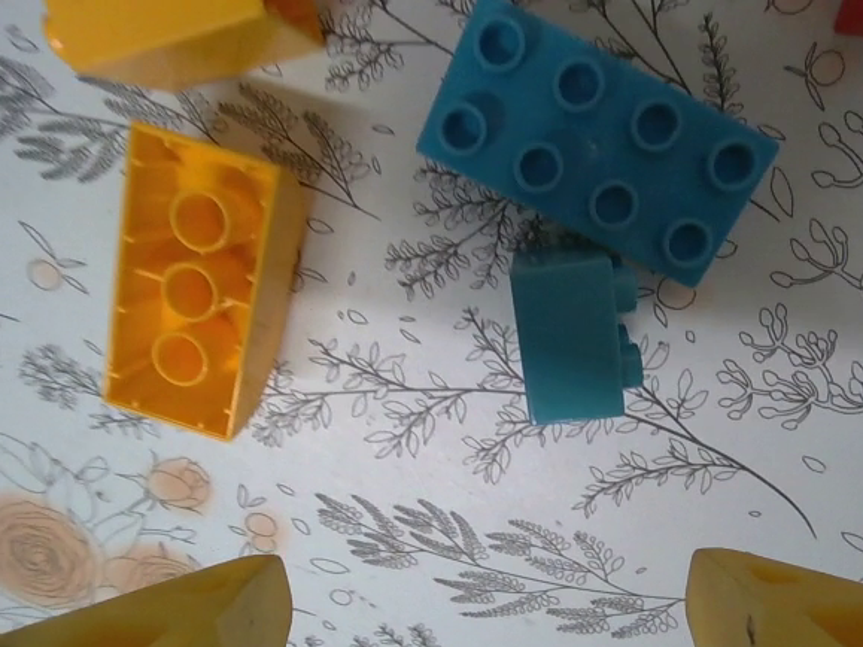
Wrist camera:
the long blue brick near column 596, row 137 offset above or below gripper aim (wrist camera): Up by 0.063 m.
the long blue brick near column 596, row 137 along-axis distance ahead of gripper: 0.048 m.
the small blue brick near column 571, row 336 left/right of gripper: Right.
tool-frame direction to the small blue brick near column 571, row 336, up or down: Up.
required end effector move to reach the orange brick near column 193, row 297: Left by 0.064 m, up by 0.030 m, forward by 0.052 m.
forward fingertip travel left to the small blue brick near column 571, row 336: 0.033 m.
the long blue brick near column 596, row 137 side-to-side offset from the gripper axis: Right by 0.021 m.
